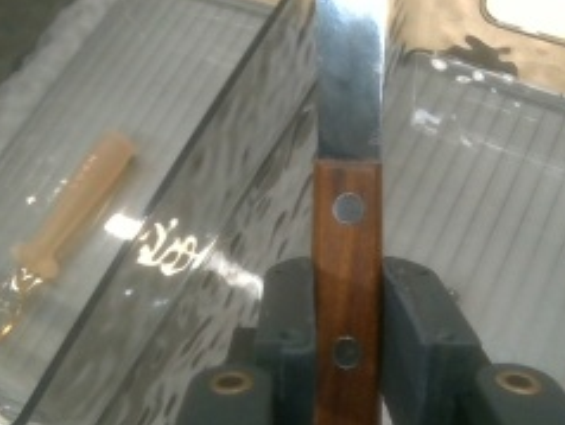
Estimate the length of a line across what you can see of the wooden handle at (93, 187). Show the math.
Physical size: about 7.9 cm
Endpoints: (29, 269), (129, 142)
Size in pixels = sqrt((129 - 29)^2 + (269 - 142)^2) = 162 px
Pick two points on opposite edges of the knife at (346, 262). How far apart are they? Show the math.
Physical size: about 1.1 cm
Endpoints: (313, 262), (380, 263)
Size in pixels = sqrt((380 - 313)^2 + (263 - 262)^2) = 67 px
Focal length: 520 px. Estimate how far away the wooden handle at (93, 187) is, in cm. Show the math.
Depth = focal length * physical size / size in pixels = 520 * 7.9 / 162 = 25.4 cm
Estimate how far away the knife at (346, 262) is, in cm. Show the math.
Depth = focal length * physical size / size in pixels = 520 * 1.1 / 67 = 8.5 cm
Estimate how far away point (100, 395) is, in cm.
18.9
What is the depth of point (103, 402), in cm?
19.4
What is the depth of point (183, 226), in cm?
19.9
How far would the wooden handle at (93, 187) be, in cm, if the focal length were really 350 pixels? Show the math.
Depth = focal length * physical size / size in pixels = 350 * 7.9 / 162 = 17.1 cm
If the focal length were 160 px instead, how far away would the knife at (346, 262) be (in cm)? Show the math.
Depth = focal length * physical size / size in pixels = 160 * 1.1 / 67 = 2.6 cm
